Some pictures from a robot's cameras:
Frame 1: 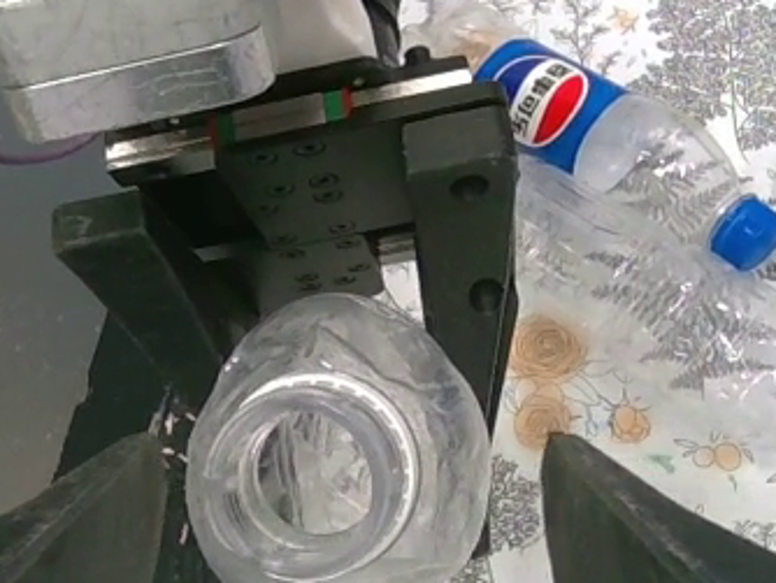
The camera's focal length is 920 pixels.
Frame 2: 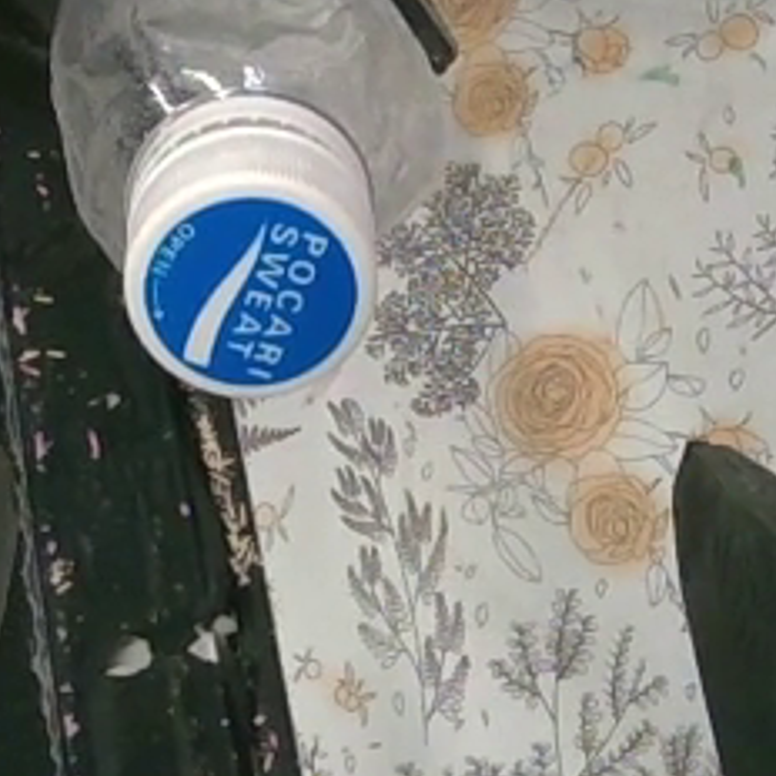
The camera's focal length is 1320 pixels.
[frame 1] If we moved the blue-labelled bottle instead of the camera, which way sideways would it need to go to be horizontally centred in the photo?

left

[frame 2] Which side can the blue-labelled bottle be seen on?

left

